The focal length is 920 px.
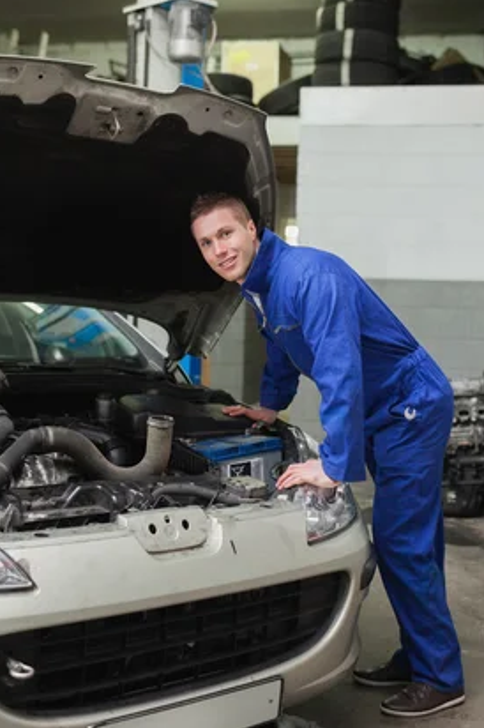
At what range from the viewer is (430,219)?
678cm

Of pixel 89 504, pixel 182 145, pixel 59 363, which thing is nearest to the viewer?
pixel 89 504

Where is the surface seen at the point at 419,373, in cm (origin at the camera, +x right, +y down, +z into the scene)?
(52, 3, 269)

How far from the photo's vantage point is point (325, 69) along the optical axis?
6.94m

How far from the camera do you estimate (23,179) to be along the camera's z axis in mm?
2757

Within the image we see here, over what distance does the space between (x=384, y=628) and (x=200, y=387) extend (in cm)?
118

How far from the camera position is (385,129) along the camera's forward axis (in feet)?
22.3

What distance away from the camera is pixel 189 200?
9.66 feet

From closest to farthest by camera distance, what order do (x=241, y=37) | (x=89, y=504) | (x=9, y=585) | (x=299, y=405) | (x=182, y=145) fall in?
(x=9, y=585), (x=89, y=504), (x=182, y=145), (x=299, y=405), (x=241, y=37)

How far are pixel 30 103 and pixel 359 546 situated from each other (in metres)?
1.38

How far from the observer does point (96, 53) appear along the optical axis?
1115cm

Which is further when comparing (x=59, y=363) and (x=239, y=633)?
(x=59, y=363)

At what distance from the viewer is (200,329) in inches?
133

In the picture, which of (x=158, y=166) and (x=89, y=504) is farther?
(x=158, y=166)

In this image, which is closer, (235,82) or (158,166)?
(158,166)

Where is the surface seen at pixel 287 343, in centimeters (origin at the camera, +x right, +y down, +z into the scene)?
(13, -6, 261)

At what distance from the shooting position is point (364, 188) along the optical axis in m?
6.88

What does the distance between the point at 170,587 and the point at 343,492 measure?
669 mm

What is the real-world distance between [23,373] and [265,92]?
5.78 metres

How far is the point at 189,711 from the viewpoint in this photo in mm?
2030

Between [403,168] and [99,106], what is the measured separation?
15.7ft

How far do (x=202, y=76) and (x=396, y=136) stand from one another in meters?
2.08

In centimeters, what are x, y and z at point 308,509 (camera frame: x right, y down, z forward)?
(17, 36, 233)
